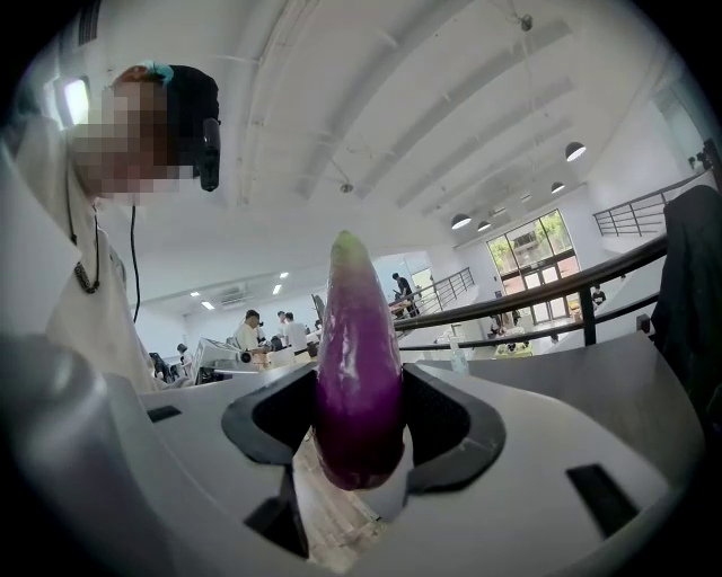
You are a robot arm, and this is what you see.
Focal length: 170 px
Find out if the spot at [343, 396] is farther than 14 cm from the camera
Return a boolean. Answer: False
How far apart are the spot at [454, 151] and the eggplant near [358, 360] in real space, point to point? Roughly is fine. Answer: 475 cm.
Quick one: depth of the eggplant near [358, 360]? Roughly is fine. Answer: 8 cm.
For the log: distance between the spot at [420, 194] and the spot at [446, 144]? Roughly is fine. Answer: 151 cm.
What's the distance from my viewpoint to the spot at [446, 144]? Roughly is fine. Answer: 283 cm.
